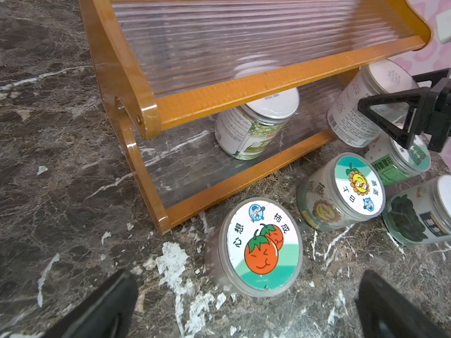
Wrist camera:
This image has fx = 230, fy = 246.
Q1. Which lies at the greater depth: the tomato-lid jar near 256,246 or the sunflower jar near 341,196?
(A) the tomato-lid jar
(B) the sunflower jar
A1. B

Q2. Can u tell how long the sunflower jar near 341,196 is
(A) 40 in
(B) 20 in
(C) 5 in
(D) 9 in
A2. C

